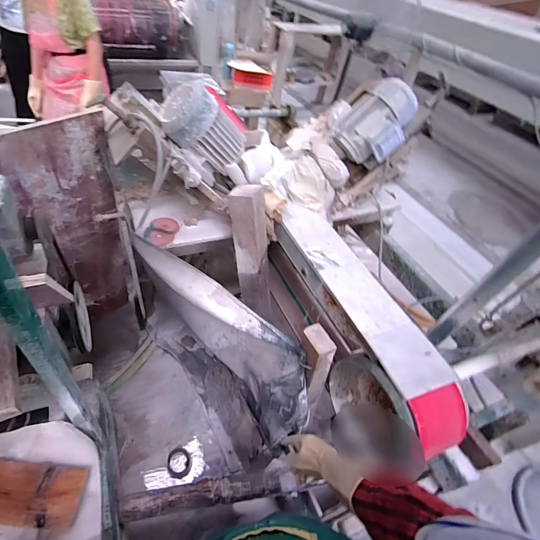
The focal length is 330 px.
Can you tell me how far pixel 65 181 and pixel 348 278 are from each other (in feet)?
2.847

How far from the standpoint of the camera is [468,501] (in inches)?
48.85

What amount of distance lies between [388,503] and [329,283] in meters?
0.543

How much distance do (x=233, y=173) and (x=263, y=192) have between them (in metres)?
0.101

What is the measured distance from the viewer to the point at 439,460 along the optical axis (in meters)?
0.951

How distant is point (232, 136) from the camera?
891 mm

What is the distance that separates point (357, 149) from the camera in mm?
1096

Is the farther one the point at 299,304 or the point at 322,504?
the point at 299,304

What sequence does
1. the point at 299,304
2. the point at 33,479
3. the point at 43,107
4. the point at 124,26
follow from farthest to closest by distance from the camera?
1. the point at 124,26
2. the point at 43,107
3. the point at 299,304
4. the point at 33,479

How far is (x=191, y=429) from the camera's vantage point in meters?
1.238

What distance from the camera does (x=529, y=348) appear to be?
1122 millimetres

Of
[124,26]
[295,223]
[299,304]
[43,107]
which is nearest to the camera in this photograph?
[295,223]

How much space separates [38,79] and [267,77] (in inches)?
49.47

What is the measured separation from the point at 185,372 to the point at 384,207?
3.475 ft

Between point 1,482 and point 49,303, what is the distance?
0.449m

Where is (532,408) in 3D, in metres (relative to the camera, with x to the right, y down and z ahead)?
(0.823, 0.444, 1.167)

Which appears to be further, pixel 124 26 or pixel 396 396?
pixel 124 26

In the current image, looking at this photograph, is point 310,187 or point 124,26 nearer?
point 310,187

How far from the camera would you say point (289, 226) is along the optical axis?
1.013 meters

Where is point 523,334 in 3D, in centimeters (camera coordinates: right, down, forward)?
(76.7, 20.0, 112.5)

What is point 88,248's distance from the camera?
114.1 centimetres

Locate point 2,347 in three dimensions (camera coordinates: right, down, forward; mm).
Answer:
(-526, 152, 575)

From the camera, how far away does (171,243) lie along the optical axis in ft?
3.207
